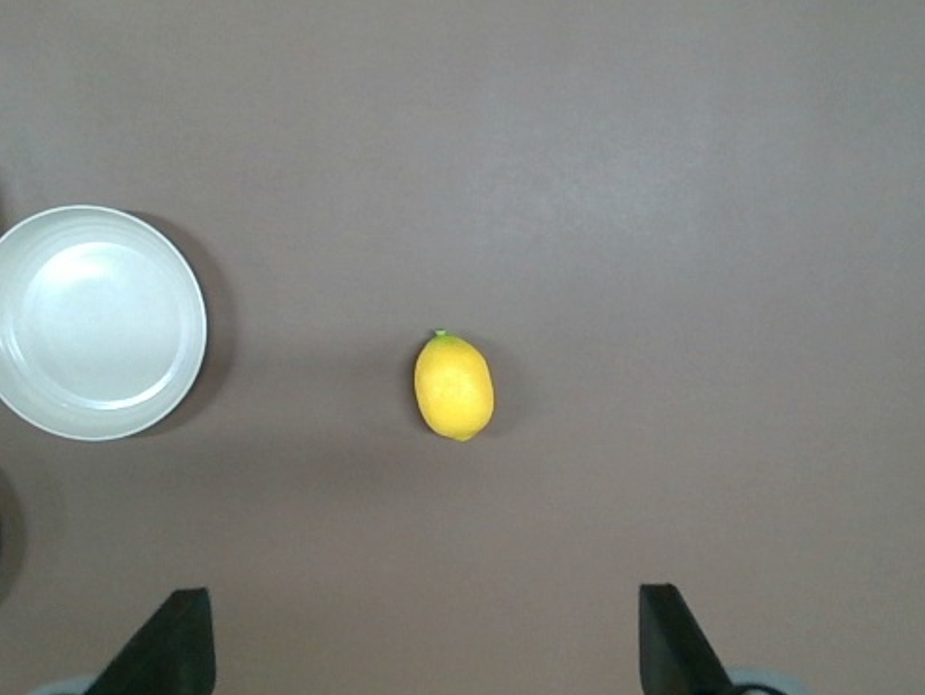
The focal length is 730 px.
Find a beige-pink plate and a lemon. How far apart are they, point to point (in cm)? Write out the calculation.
Beige-pink plate: at (89, 324), depth ~ 62.3 cm
Lemon: at (453, 386), depth ~ 57.9 cm
Difference across the image ~ 31.9 cm
Depth difference = 62.3 - 57.9 = 4.4 cm
Straight-line distance = sqrt(difference across the image**2 + depth difference**2) = sqrt(31.9**2 + 4.4**2) = 32.2 cm
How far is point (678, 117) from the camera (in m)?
0.618
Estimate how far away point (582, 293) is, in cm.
63.2
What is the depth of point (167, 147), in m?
0.615
